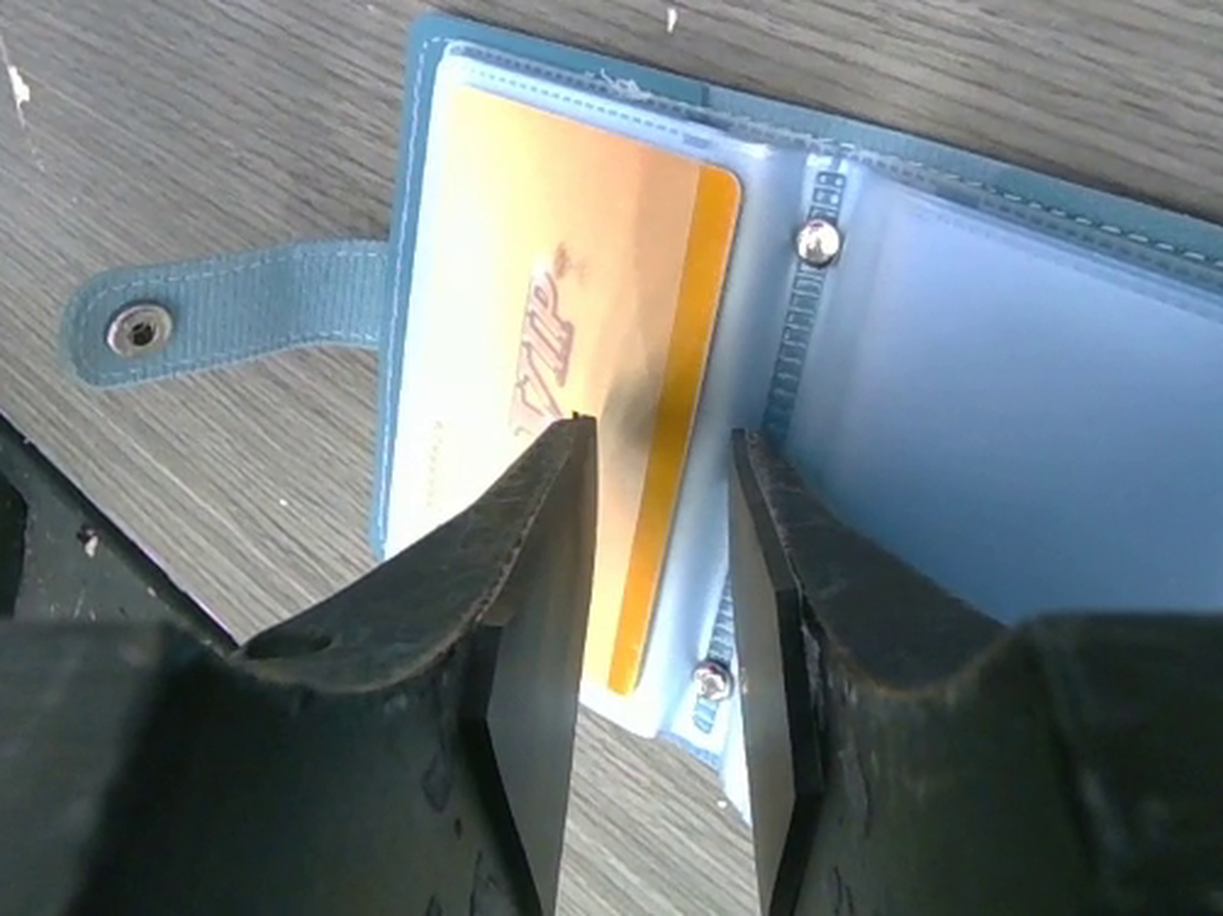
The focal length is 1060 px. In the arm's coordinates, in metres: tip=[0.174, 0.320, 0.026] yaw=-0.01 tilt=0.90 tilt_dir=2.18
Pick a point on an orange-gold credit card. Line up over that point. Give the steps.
Orange-gold credit card: pixel (561, 332)
Going straight down, the gripper lands at: (659, 451)
Error right in the image ~ -0.017 m
Error up in the image ~ 0.016 m
Image right, in the arm's axes = (cos(yaw), sin(yaw)) = (cos(-0.01), sin(-0.01)) = (1.000, -0.010)
Image up, in the arm's axes = (-sin(yaw), cos(yaw)) = (0.010, 1.000)
Move = error right * image right + error up * image up = -0.017 * (1.000, -0.010) + 0.016 * (0.010, 1.000) = (-0.017, 0.016) m
Goal = tip + move = (0.174, 0.320) + (-0.017, 0.016) = (0.157, 0.336) m
Length of the move = sqrt((-0.017)**2 + 0.016**2) = 0.023 m
Lined up before moving (within 0.02 m)? 0.023 >= 0.02, so no
